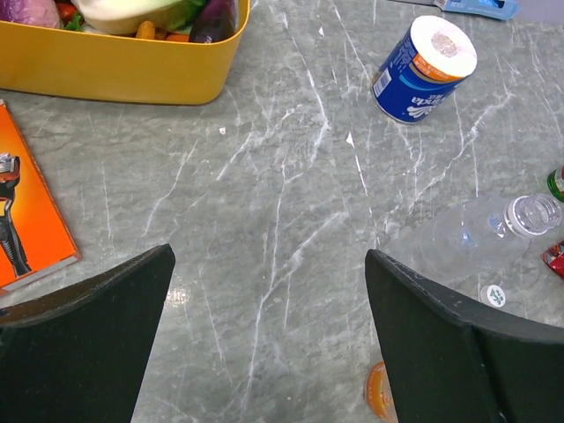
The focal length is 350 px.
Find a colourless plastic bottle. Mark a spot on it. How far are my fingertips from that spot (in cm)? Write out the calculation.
Where the fingertips would meet: at (267, 254), depth ≈ 14.9 cm
Colourless plastic bottle: at (480, 235), depth ≈ 27.8 cm
Ahead = object depth − fingertip depth = 27.8 − 14.9 = 12.9 cm
Right of the fingertips ≈ 16.8 cm
Down from the fingertips ≈ 0.0 cm
Distance = √(ahead² + right² + down²) = √(12.9² + 16.8² + 0.0²) = 21.2 cm
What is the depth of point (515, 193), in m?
0.536
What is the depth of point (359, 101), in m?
0.512
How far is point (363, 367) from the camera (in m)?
0.381
